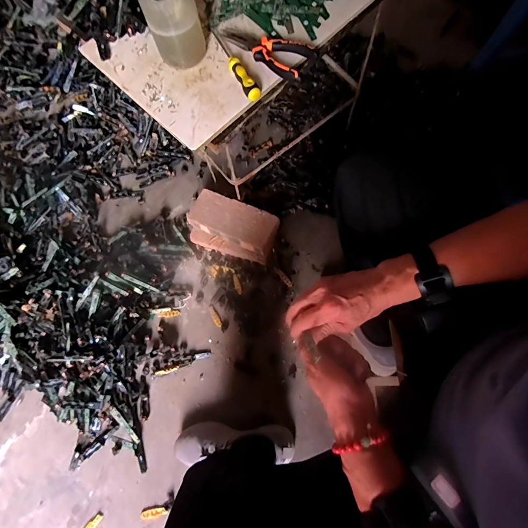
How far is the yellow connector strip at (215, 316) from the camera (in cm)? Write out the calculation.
Edge pixels: (209, 305), (221, 328)
True size across the line of sight ≈ 6.8 cm
Size in the image = sqrt((221 - 209)^2 + (328 - 305)^2) = 26 px
Focal length ≈ 320 px
Depth = focal length * true size / size in the image = 320 * 6.8 / 26 = 83.7 cm
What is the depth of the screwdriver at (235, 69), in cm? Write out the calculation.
Edge pixels: (213, 30), (257, 100)
True size across the line of sight ≈ 12.8 cm
Size in the image = sqrt((257 - 213)^2 + (100 - 30)^2) = 83 px
Depth = focal length * true size / size in the image = 320 * 12.8 / 83 = 49.3 cm
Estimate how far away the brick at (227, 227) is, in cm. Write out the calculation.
Edge pixels: (187, 214), (273, 246)
True size across the line of sight ≈ 24.5 cm
Size in the image = sqrt((273 - 187)^2 + (246 - 214)^2) = 92 px
Depth = focal length * true size / size in the image = 320 * 24.5 / 92 = 85.2 cm
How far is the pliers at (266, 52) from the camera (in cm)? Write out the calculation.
Edge pixels: (223, 33), (298, 80)
True size across the line of sight ≈ 13.5 cm
Size in the image = sqrt((298 - 223)^2 + (80 - 33)^2) = 89 px
Depth = focal length * true size / size in the image = 320 * 13.5 / 89 = 48.5 cm
